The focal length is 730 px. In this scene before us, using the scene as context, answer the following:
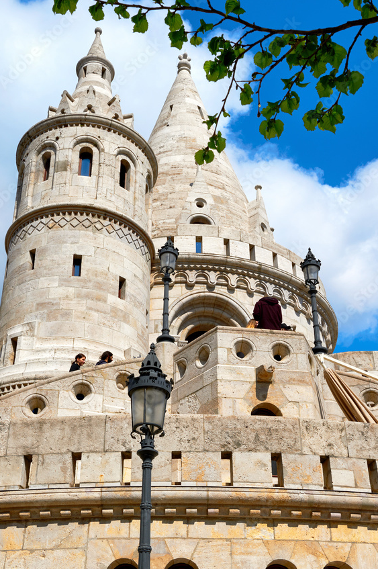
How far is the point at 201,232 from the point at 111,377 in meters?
10.4

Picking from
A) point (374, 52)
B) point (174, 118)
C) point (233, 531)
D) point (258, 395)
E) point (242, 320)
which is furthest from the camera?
point (174, 118)

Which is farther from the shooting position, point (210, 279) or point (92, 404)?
point (210, 279)

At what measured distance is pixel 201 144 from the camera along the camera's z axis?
98.9ft

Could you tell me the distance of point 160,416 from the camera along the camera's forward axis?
26.7ft

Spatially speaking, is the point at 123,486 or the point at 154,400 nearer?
the point at 154,400

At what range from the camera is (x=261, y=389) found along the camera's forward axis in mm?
13029

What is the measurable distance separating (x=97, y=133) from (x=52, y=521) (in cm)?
1426

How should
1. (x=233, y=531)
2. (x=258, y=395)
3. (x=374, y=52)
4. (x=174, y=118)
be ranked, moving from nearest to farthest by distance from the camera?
1. (x=374, y=52)
2. (x=233, y=531)
3. (x=258, y=395)
4. (x=174, y=118)

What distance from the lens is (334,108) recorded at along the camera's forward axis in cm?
750

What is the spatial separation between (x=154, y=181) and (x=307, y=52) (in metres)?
16.9

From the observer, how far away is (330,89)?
735 centimetres

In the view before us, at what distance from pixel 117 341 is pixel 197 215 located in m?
8.51

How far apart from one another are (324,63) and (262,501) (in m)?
5.78

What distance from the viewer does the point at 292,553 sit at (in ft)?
31.9

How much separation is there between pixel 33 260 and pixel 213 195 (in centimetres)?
992

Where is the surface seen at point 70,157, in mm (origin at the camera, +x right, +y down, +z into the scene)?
(-3427, -3657, 21218)

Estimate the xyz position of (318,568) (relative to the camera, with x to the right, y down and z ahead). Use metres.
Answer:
(1.72, 3.77, 9.64)

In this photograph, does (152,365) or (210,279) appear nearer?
(152,365)

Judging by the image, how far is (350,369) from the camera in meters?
16.2

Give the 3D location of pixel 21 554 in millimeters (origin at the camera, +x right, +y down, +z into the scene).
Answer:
(-2245, 3623, 9744)

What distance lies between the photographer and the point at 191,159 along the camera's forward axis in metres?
29.4

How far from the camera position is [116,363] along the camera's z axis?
15249 mm
